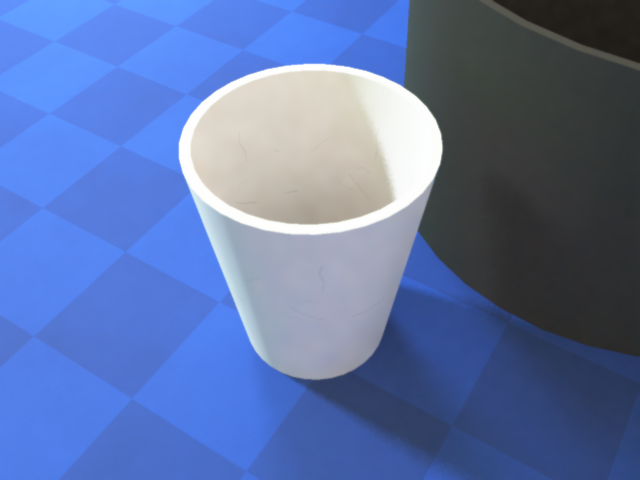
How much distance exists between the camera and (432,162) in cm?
18.7

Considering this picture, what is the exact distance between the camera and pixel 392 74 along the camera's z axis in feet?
1.211

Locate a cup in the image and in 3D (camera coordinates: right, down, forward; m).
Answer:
(312, 176), at (-0.003, -0.023, 0.245)

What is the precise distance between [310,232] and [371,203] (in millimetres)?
75

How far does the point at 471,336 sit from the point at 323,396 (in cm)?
6.1

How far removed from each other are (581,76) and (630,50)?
21.4 cm

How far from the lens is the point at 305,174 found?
0.244 m

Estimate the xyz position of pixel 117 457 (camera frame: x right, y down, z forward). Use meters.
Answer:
(-0.067, 0.072, 0.224)

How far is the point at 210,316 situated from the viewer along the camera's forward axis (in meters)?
0.262

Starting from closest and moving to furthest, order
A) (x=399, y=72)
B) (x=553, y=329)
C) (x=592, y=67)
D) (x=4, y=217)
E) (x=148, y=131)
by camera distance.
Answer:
(x=592, y=67), (x=553, y=329), (x=4, y=217), (x=148, y=131), (x=399, y=72)

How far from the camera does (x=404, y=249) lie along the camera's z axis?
199 mm

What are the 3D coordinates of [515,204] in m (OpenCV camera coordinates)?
(0.065, -0.012, 0.225)

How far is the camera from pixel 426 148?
0.651ft

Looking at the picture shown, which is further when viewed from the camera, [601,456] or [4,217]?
[4,217]

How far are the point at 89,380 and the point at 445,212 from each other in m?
0.145

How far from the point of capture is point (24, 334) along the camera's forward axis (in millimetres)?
257

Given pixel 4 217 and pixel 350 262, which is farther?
pixel 4 217

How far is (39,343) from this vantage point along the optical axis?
0.254 meters
